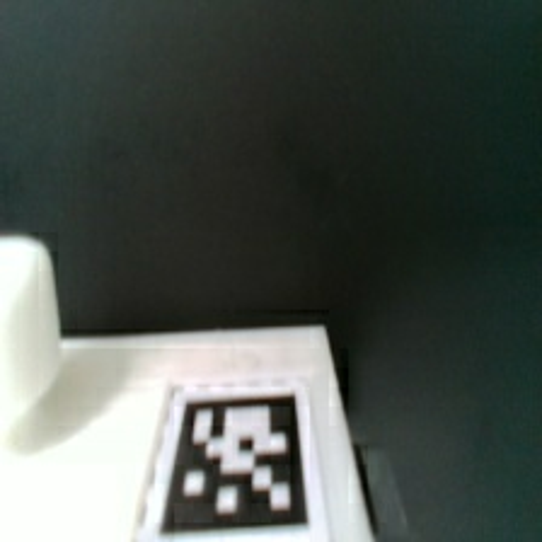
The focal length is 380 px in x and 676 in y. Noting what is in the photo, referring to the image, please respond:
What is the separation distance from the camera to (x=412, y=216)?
0.295 ft

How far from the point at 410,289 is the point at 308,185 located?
2.9 cm

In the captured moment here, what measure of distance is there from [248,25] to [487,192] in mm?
59

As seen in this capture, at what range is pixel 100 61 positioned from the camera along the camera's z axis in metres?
0.080

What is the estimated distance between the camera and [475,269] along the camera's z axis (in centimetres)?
9.3

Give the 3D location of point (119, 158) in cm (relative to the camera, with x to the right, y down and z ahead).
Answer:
(-3.4, -1.3, 8.3)

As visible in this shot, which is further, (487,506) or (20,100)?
(487,506)

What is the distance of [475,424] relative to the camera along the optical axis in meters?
0.099

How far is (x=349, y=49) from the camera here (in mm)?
83

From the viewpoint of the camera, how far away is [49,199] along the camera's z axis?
0.275ft

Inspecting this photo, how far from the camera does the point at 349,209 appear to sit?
0.088 meters

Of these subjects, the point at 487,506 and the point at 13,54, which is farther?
the point at 487,506

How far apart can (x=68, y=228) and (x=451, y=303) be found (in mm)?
90

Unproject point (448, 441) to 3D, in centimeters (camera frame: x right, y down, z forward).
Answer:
(4.5, 2.6, 10.0)

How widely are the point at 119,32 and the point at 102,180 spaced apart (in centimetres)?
1.8

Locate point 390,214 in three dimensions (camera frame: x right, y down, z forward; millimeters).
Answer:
(27, -7, 89)

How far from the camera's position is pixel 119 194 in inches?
3.33

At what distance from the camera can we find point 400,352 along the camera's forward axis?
0.095m

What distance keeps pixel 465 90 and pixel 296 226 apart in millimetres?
41
